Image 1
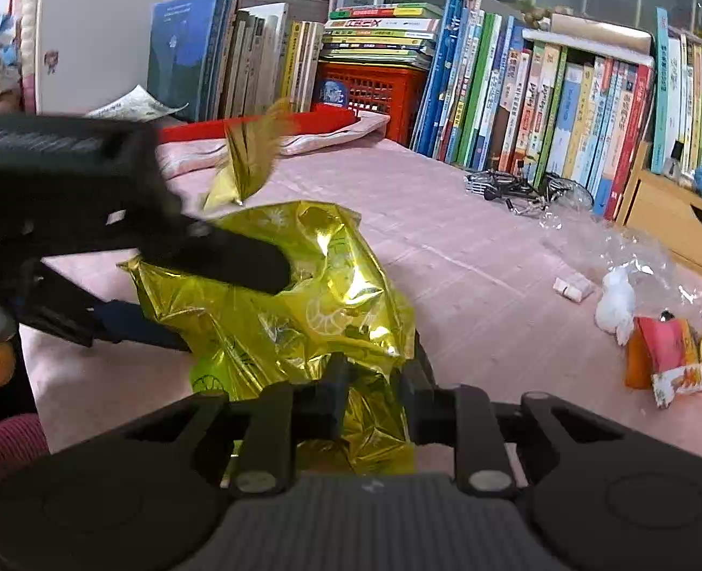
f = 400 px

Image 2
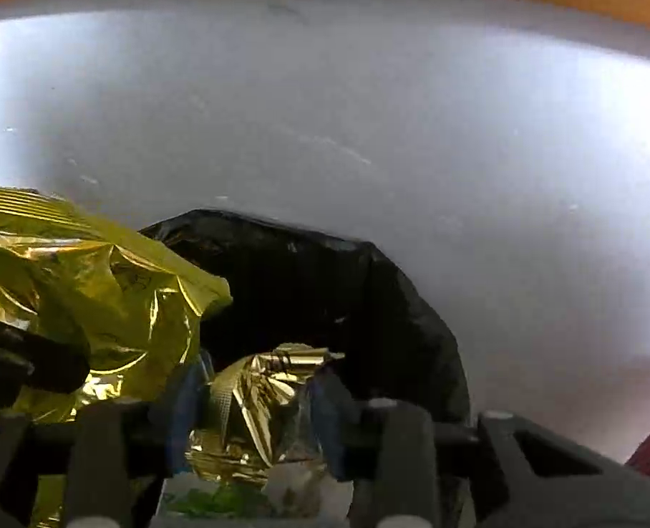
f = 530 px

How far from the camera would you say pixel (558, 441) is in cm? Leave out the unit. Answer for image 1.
6.3
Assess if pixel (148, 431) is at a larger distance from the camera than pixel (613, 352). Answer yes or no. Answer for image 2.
no
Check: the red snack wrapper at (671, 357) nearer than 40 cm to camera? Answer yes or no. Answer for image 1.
yes
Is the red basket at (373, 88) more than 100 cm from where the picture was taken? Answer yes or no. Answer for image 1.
no
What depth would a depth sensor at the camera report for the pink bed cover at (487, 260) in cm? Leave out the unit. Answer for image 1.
32.6
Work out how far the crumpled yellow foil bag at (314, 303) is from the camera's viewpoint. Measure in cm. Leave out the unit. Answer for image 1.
15.8
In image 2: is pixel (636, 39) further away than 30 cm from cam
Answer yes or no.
no
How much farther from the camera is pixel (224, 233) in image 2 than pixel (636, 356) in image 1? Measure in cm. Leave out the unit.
11.8
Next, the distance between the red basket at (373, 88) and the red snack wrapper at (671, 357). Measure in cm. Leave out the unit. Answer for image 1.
62.5
